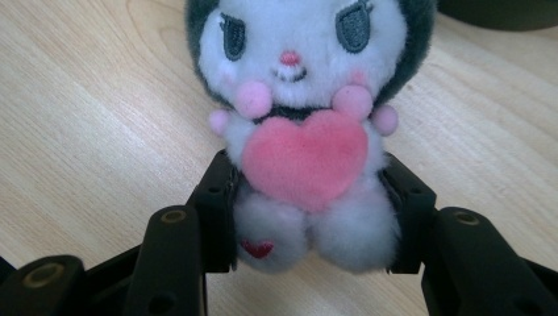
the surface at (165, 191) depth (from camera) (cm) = 14
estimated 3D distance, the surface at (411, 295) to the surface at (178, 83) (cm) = 15
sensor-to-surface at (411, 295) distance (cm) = 14
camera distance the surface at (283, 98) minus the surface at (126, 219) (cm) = -6
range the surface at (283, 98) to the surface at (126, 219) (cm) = 11
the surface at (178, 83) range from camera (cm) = 14
